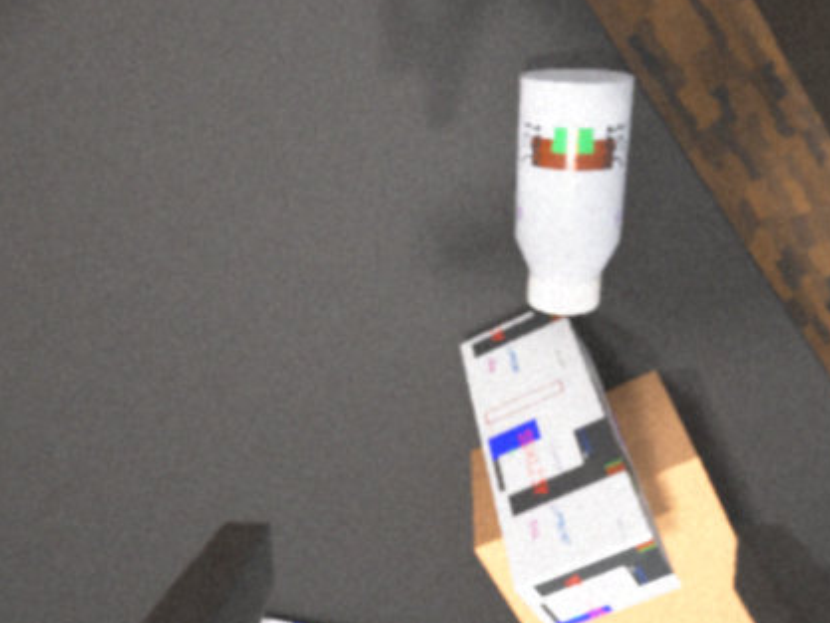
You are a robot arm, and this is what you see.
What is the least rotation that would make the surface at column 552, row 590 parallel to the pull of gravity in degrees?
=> about 72°
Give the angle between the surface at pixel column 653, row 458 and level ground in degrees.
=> about 90°
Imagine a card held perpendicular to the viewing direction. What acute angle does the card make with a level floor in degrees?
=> about 23°
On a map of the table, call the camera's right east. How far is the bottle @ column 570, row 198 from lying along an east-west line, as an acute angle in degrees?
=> about 89°
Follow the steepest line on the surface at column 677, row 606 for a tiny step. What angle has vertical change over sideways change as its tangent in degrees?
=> about 0°
